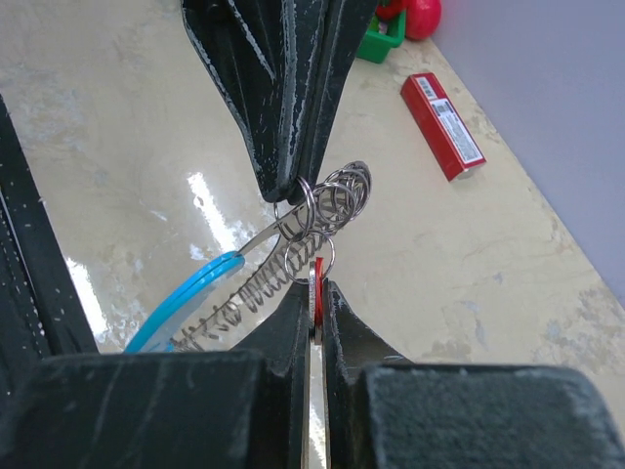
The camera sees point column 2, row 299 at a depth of 41.8 cm.
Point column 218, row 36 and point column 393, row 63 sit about 62.5 cm from each other.
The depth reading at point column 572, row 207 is 62.7 cm.
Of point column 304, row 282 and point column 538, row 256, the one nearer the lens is point column 304, row 282.
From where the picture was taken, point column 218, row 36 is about 13.8 cm away.
